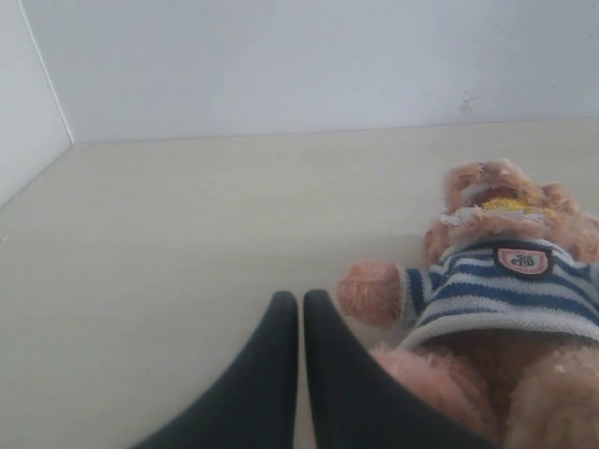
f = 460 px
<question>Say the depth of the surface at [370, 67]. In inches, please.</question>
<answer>23.6 in.</answer>
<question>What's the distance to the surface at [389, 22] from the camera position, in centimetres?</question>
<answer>56.5 cm.</answer>
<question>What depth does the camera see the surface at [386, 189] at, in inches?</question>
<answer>20.7 in.</answer>
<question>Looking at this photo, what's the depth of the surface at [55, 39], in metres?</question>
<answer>0.624 m.</answer>
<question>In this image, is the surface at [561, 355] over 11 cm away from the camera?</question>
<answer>Yes.</answer>
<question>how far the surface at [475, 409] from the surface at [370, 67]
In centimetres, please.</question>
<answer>46.4 cm.</answer>
